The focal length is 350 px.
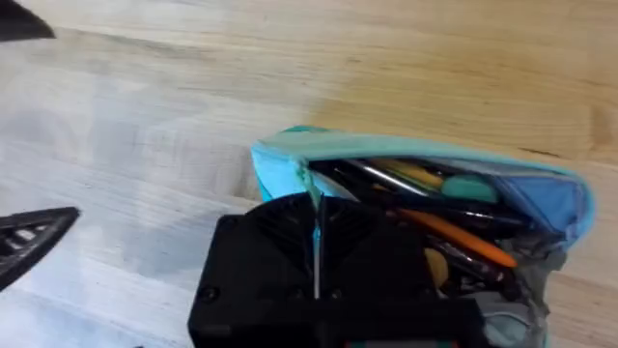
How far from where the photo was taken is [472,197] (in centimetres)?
26.2

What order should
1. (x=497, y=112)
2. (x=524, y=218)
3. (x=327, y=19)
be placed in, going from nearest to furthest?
(x=524, y=218), (x=497, y=112), (x=327, y=19)

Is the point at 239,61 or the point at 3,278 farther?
the point at 239,61

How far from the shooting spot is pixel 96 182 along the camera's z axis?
0.354m

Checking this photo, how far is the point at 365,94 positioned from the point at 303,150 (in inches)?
5.39

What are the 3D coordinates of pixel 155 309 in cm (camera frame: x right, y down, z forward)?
(-14.2, 12.8, 31.9)

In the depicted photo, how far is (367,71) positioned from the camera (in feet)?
1.065

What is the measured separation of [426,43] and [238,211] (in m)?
0.228

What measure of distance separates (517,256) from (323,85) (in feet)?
0.691

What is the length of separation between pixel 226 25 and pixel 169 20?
66 millimetres

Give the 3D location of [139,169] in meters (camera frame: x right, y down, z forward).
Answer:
(-0.171, 0.001, 0.348)

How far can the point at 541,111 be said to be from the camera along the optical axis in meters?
0.292

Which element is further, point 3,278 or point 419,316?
point 3,278

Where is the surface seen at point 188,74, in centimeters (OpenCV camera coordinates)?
(-12.6, -9.5, 35.7)

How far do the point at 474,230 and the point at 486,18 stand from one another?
191mm

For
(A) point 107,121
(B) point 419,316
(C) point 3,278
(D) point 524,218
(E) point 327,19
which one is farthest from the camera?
(A) point 107,121

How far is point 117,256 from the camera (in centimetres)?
33.6

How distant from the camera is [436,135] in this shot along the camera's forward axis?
11.96 inches

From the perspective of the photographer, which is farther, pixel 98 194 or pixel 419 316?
pixel 98 194

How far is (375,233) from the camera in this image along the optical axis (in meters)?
0.160

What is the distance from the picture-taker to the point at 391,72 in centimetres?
32.1

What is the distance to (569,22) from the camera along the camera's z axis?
0.988 feet

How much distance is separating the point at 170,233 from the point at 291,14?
24.2 cm
